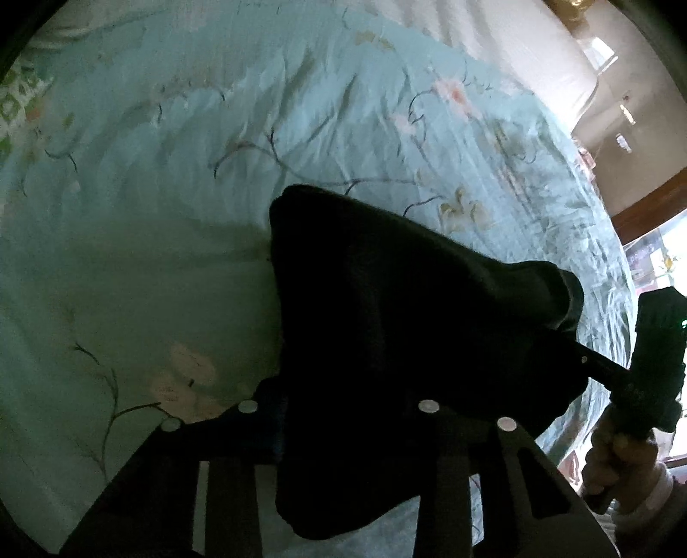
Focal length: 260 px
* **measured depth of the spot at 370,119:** 7.7 inches
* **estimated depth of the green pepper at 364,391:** not found
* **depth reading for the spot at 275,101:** 6.9 inches
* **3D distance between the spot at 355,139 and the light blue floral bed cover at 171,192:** 5.6 inches
